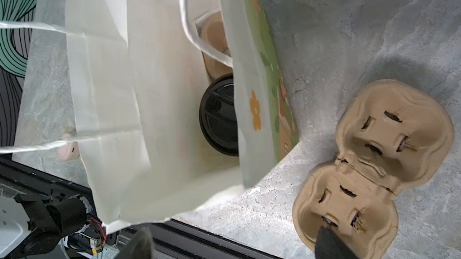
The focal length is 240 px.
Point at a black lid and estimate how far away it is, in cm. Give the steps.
Position in the image: (217, 118)
Edge pixels: (214, 81), (220, 151)
Size in pixels = sqrt((220 - 214)**2 + (151 - 81)**2) = 70 px
Actual size ~ 7.4 cm
Depth = focal length * actual size / size in pixels = 240 * 7.4 / 70 = 25.4 cm
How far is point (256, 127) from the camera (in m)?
0.153
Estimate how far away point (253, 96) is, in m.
0.158
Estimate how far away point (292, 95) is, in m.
0.382
